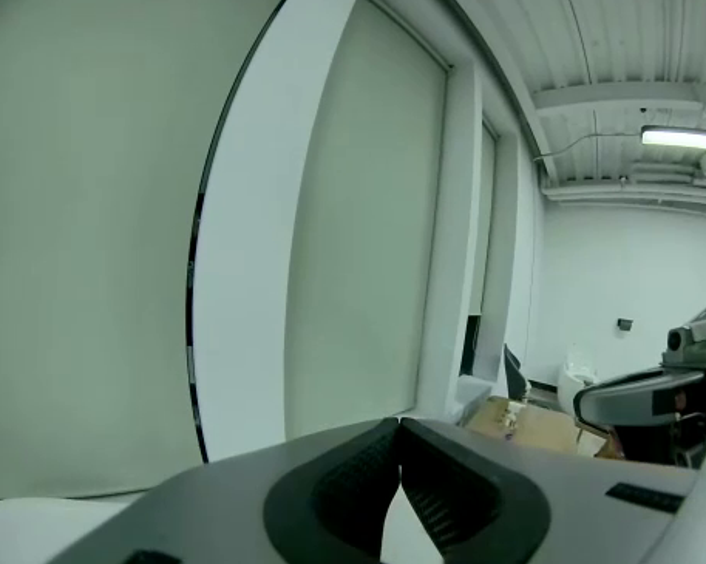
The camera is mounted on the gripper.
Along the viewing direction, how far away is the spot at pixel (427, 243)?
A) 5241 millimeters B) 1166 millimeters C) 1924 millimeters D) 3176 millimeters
B) 1166 millimeters
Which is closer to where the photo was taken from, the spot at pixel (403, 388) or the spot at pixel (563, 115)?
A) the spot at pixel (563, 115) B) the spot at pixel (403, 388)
B) the spot at pixel (403, 388)
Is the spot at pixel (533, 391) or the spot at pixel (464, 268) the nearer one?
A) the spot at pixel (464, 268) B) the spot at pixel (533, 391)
A) the spot at pixel (464, 268)
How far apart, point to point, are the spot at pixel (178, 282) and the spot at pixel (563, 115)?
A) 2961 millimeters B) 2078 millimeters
A) 2961 millimeters
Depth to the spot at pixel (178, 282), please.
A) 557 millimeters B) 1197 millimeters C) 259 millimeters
A) 557 millimeters
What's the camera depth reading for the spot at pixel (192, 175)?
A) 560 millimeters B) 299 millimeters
A) 560 millimeters
